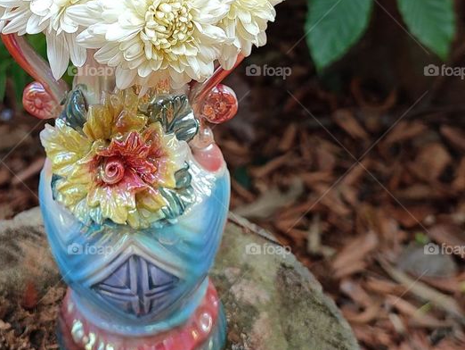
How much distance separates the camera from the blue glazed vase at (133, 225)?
51.1 centimetres

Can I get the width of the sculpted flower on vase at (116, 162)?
5.9 centimetres

